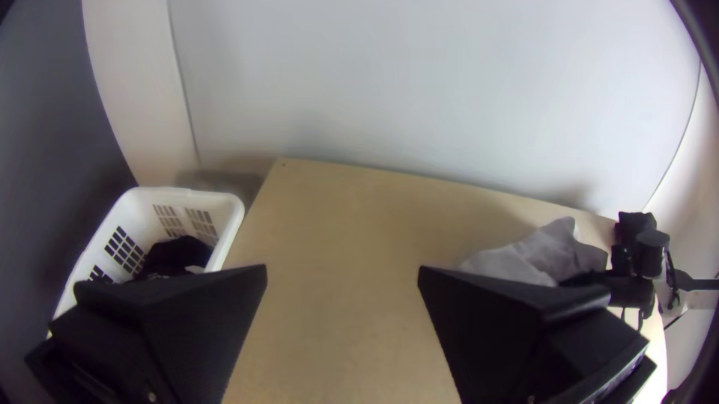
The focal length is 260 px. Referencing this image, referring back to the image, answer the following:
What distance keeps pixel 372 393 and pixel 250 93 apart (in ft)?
2.29

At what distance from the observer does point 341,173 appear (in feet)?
1.86

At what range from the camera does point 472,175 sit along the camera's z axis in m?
0.66

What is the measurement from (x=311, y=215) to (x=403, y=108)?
1.098 ft

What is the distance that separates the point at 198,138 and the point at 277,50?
0.43 metres

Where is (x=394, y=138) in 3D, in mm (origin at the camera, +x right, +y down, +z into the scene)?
(135, -174, 634)

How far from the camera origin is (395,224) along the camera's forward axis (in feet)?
1.54

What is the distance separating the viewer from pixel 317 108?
2.012ft

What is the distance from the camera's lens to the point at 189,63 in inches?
21.78

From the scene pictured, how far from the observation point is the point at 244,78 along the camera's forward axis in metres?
0.58

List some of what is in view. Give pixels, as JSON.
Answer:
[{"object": "white basket", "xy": [225, 217]}]

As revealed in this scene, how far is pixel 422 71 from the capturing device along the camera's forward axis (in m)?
0.49

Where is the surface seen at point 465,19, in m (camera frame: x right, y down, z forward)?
(0.256, -0.387, 0.383)

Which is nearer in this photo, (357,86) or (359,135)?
(357,86)

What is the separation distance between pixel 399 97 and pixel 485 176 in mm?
337

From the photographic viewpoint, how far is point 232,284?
0.256ft

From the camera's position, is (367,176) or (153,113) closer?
(367,176)
